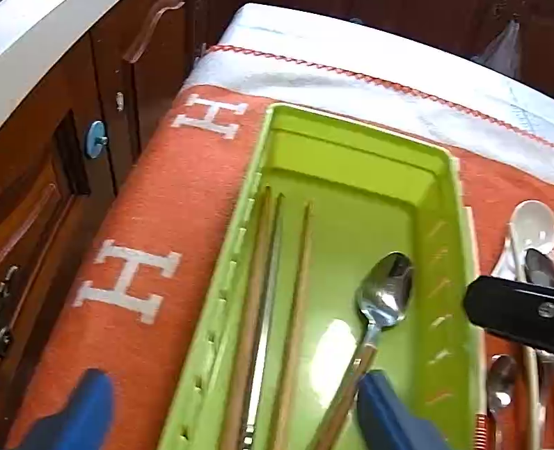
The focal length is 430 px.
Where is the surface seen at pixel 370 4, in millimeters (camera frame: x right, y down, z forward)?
(255, -578, 999)

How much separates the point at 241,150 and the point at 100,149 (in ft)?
0.571

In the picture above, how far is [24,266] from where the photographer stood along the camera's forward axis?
28.0 cm

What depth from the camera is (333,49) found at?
41.8cm

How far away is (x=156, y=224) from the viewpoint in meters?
0.236

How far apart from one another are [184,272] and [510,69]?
117.3 cm

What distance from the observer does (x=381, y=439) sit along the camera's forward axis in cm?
9.1

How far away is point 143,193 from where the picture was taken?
250 millimetres

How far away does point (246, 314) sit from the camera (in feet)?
0.668

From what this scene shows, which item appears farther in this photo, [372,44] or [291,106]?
[372,44]

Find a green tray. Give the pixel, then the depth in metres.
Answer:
(364,145), 0.258 metres

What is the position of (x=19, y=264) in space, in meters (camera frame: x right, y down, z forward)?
(-0.188, 0.026, 0.272)

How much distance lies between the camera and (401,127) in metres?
0.339

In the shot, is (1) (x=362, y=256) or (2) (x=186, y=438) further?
(1) (x=362, y=256)

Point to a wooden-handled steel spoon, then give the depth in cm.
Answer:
[385,293], 21.4 cm

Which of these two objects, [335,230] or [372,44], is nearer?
[335,230]

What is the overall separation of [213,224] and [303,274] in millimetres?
59

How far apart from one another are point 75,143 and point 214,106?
0.421 ft

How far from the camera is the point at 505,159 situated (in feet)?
1.131
